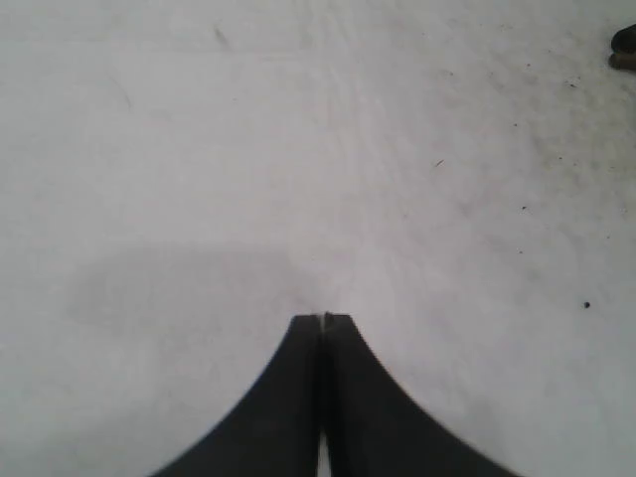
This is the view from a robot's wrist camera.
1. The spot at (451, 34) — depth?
~29.7 centimeters.
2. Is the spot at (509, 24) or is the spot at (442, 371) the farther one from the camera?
The spot at (509, 24).
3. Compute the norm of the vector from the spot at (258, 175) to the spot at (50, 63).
~10.4 centimeters.
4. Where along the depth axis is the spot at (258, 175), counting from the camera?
~21.3 centimeters.
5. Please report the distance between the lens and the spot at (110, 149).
~20.2 centimeters.
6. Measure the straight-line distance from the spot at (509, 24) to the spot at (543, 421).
~24.2 centimeters.
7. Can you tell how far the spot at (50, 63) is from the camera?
~21.6 centimeters.
